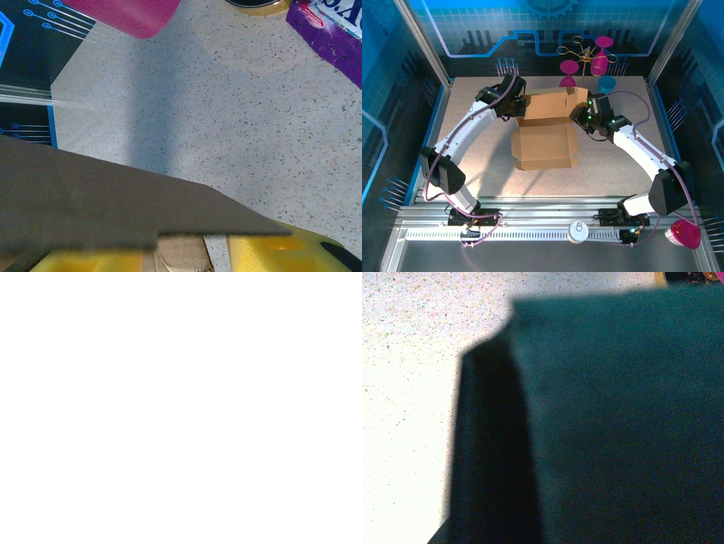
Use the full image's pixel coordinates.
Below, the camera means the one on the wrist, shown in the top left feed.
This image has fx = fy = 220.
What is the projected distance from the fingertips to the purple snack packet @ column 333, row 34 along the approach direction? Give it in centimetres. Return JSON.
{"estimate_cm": 14.7}
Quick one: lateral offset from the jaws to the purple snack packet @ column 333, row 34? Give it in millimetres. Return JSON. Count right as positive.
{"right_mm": 132}
